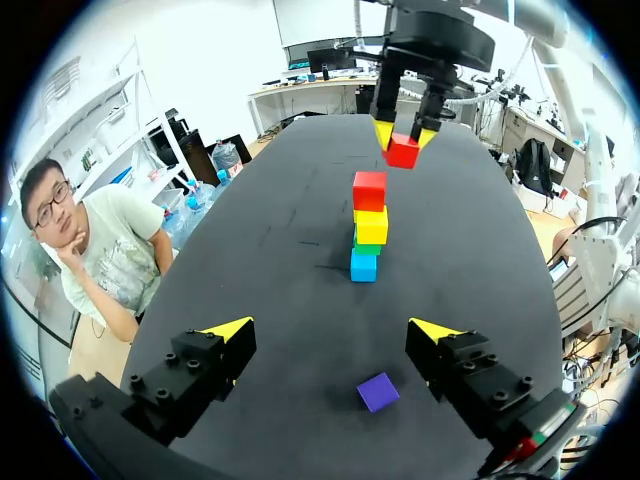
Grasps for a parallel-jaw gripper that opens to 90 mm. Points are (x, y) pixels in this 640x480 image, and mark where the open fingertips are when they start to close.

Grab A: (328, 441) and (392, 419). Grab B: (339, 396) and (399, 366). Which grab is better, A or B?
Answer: B

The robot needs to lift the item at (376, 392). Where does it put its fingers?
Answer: [[353, 404], [398, 378]]

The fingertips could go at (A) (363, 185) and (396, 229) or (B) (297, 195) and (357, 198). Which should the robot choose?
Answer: A

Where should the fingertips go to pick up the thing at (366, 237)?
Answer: [[343, 209], [396, 210]]

